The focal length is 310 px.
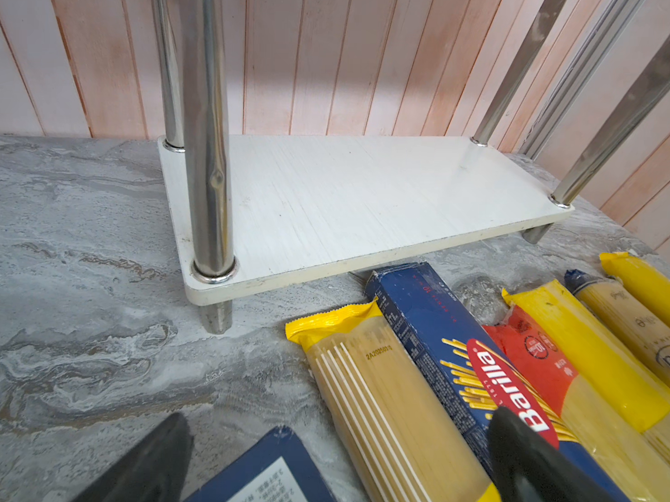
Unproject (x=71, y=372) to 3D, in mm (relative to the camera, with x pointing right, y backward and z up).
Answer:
(-178, -208, -77)

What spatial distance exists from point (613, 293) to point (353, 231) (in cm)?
35.5

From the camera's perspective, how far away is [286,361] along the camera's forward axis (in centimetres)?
24.7

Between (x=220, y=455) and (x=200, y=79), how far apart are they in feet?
0.660

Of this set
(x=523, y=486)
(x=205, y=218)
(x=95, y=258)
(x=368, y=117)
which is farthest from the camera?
(x=368, y=117)

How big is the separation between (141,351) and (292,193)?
0.172 meters

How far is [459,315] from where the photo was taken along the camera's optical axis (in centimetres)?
26.9

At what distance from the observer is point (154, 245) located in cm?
29.7

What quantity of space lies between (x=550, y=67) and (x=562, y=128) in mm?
139

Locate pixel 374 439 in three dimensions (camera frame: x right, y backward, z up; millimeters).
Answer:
(26, -195, -113)

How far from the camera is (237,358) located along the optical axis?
239mm

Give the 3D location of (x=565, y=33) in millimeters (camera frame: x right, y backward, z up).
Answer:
(466, -611, 411)

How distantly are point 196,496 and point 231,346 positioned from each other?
5.09 inches

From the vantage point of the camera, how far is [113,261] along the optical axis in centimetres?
27.5

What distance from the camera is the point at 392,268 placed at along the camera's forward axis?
29.7cm

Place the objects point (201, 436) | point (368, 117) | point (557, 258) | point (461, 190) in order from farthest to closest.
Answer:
point (368, 117) > point (557, 258) > point (461, 190) > point (201, 436)

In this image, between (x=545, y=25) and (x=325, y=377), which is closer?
(x=325, y=377)

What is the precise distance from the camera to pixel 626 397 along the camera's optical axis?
0.903 feet

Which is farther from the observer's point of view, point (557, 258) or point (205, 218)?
point (557, 258)

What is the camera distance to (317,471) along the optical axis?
13.8 centimetres

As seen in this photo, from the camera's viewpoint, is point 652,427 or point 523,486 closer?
point 523,486

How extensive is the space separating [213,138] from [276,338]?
16.4 cm

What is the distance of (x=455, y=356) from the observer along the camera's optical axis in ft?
0.792
